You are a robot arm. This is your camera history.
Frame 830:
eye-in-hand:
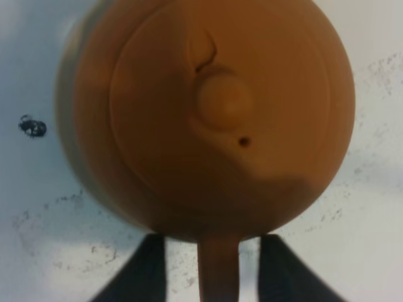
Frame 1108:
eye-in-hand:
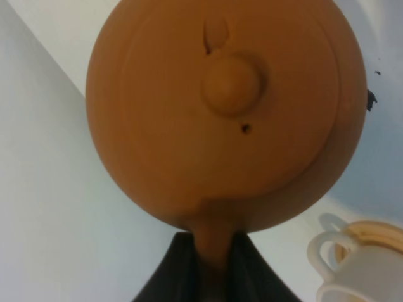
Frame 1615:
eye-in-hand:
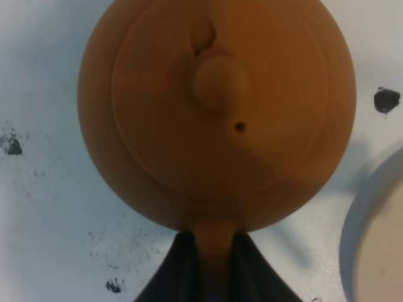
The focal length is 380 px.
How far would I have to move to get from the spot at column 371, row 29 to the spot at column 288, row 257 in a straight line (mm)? 102 mm
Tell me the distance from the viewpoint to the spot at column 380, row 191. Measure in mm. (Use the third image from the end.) 175 mm
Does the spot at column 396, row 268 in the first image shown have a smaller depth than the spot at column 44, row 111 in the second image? yes
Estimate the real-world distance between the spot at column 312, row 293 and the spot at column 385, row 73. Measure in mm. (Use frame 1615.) 96 mm
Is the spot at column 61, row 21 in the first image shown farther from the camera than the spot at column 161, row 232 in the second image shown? no
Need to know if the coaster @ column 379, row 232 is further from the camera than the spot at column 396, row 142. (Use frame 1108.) yes
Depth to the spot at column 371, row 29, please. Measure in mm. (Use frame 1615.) 163 mm
